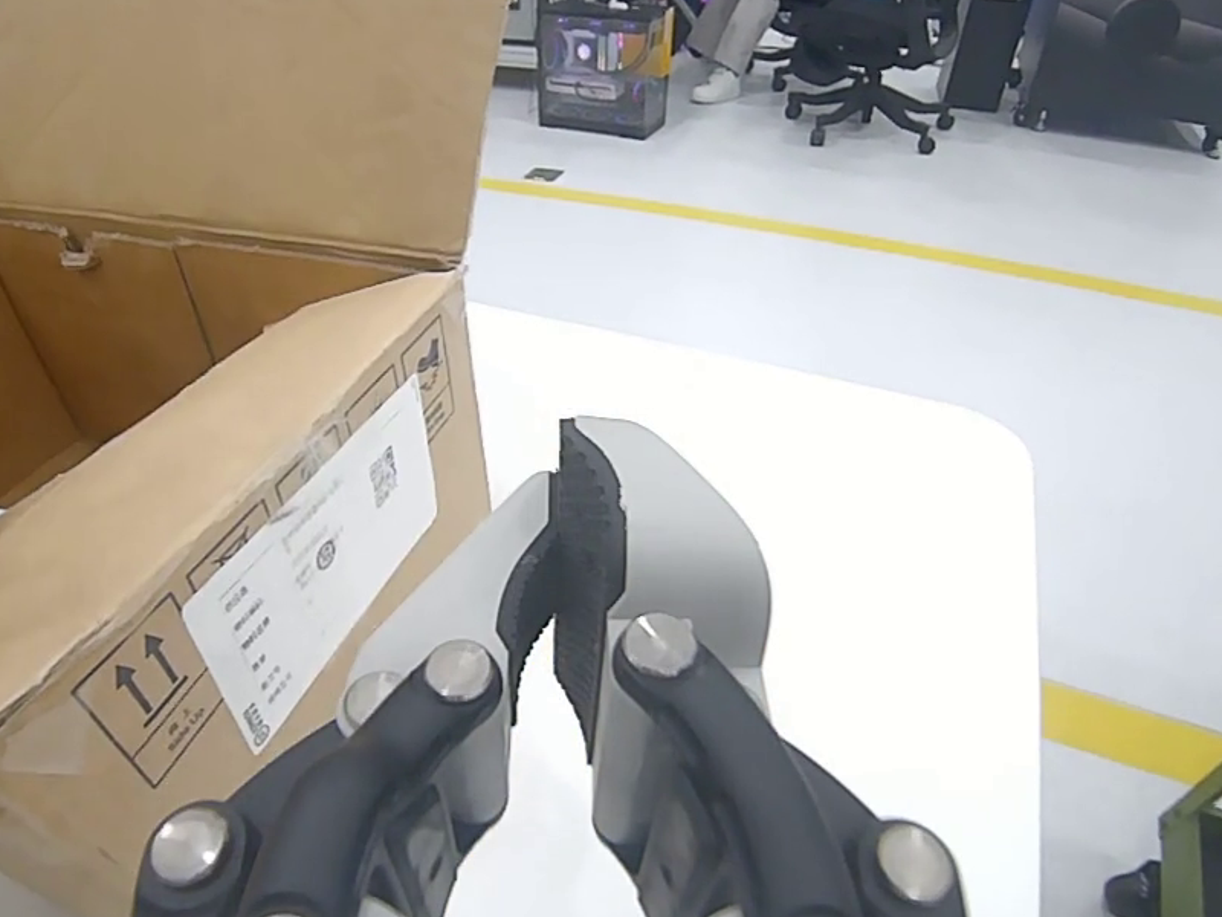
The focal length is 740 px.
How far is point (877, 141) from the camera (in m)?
2.773
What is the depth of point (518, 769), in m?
0.313
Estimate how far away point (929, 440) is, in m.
0.464
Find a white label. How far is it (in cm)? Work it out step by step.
Position in the image: (306, 587)
Endpoints: (217, 687), (421, 411)
Span in pixels = sqrt((421 - 217)^2 + (687 - 411)^2) = 343 px
Real span ≈ 12.3 cm
Distance from the camera = focal length * real span / span in pixels = 740 * 12.3 / 343 = 26.5 cm
